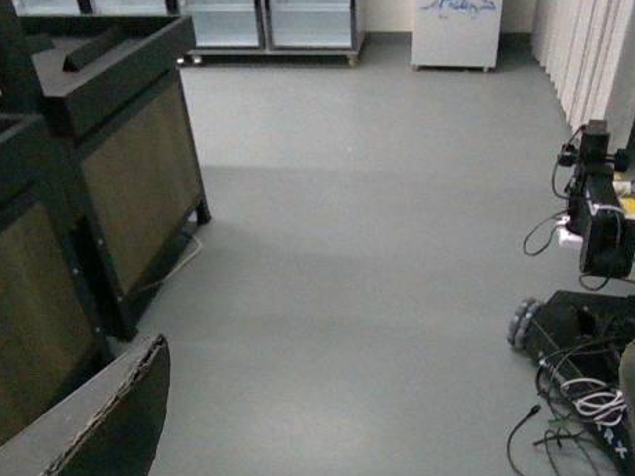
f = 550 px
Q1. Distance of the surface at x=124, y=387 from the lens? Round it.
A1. 3 inches

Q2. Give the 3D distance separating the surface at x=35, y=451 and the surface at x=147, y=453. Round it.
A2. 1 inch

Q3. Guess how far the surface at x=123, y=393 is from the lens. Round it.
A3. 3 inches

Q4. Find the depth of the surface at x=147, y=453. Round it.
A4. 4 inches

